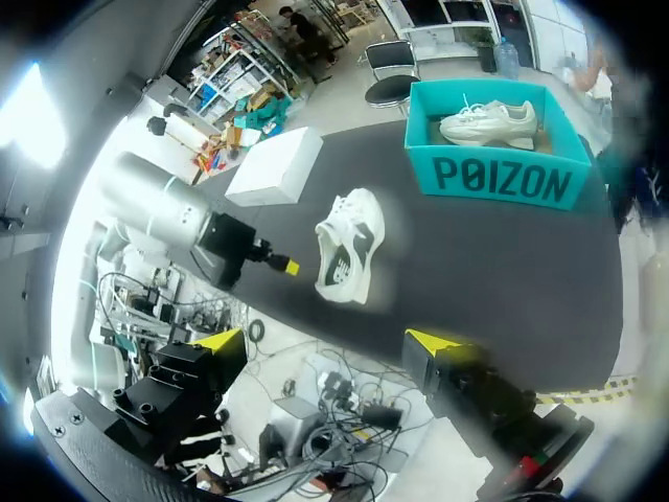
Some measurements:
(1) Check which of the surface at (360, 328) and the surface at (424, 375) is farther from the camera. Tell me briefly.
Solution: Farther: the surface at (360, 328)
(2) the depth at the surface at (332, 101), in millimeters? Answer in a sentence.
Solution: The camera is 2395 mm from the surface at (332, 101).
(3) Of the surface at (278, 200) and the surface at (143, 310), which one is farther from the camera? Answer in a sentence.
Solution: The more distant is the surface at (143, 310).
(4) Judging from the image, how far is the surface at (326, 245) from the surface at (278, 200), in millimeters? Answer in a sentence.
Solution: That's roughly 361 mm.
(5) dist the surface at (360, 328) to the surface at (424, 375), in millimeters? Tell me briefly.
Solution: Approximately 396 mm.
